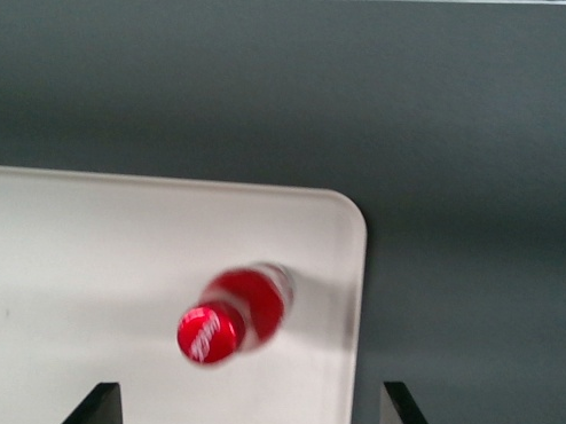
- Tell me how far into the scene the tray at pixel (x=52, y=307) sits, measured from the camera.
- about 389 millimetres
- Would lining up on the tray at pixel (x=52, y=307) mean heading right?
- nope
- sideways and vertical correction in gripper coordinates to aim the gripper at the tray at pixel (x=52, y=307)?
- left 189 millimetres / down 38 millimetres
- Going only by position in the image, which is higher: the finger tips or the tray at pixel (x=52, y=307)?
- the tray at pixel (x=52, y=307)
